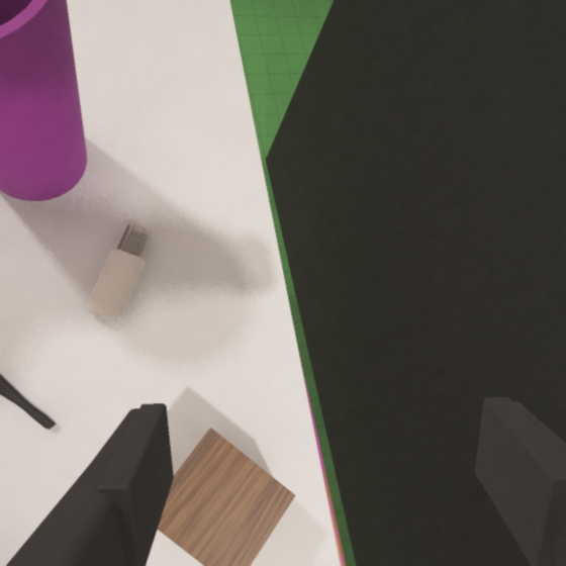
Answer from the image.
In the photo, the spot at pixel (244,366) is found to the left of the gripper.
With the gripper as reference, the block sits to the left.
Measured against the spot at pixel (256,391) and the spot at pixel (243,173), the gripper tips sit closer to the spot at pixel (256,391).
The block lies ahead of the gripper tips, along the gripper axis, by 5 centimetres.
The forward distance from the fingertips along the gripper's pointing direction to the spot at pixel (244,366) is 11 centimetres.
To point right at the block, the image-frame shift for the gripper is down.
